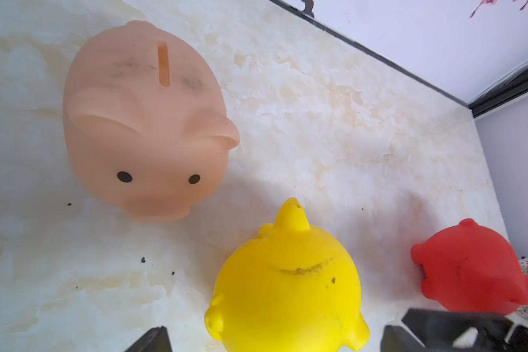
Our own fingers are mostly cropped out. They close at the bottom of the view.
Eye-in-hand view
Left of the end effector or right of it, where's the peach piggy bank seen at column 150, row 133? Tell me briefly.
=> Left!
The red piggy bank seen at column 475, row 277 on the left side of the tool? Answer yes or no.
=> no
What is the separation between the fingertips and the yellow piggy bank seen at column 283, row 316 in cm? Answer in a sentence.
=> It's 4.6 centimeters.
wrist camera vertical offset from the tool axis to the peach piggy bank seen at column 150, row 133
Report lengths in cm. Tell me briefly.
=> Approximately 6.2 centimeters up.
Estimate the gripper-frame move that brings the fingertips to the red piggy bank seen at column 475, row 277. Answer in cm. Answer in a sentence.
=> The gripper should go 23.9 centimeters right, 11.4 centimeters down and 15.8 centimeters forward.
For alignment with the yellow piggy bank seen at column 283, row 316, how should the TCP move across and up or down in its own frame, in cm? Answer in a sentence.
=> Shift 0.6 centimeters right and 2.9 centimeters down.
